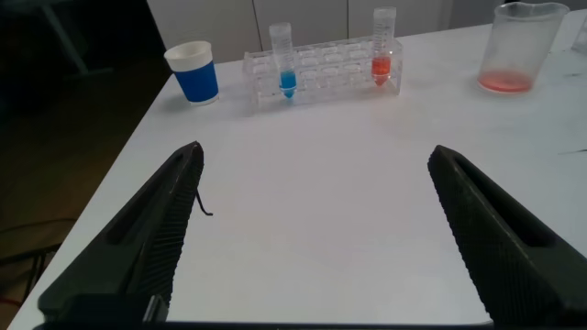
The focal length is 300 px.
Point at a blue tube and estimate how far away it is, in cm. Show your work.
Pixel: (286, 68)
Edge pixels: (279, 23), (287, 98)
Apparent span = √((287 - 279)² + (98 - 23)²) = 75 px
Physical span ≈ 11.1 cm
Depth = focal length · physical span / apparent span = 300 · 11.1 / 75 = 44.4 cm
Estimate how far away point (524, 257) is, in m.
0.069
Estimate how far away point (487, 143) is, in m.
0.355
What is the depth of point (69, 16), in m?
2.700
